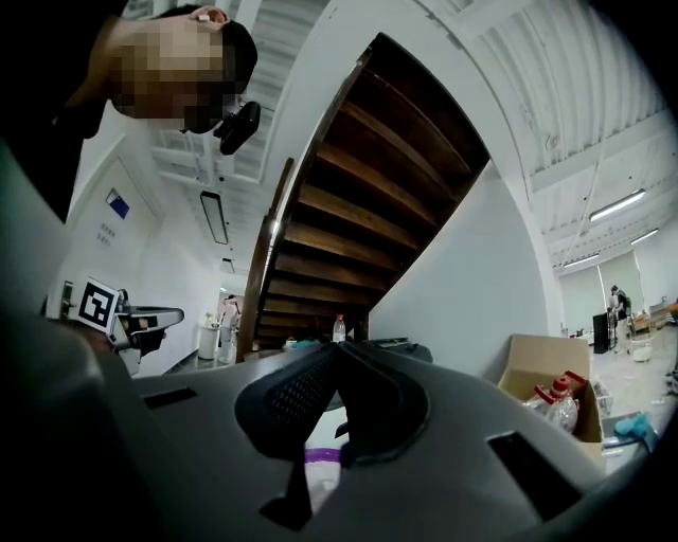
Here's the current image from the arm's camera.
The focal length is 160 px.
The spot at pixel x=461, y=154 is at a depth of 1.0 meters.
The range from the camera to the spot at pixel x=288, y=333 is 1.9 meters.
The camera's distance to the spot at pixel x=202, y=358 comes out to 2.8 meters.
